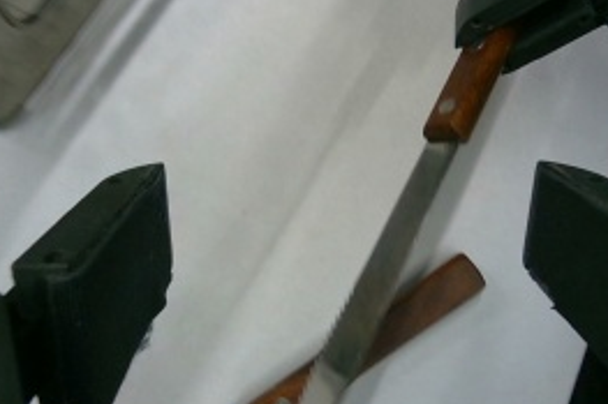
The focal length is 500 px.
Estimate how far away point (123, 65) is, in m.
0.215
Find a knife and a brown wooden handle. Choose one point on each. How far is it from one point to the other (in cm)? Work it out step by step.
Knife: at (445, 289), depth ≈ 18.9 cm
Brown wooden handle: at (468, 88), depth ≈ 15.7 cm
Difference across the image ≈ 7.1 cm
Depth difference = 18.9 - 15.7 = 3.2 cm
Straight-line distance = √(difference across the image² + depth difference²) = √(7.1² + 3.2²) = 7.8 cm
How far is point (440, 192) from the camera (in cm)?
21.0
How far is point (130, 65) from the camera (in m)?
0.215
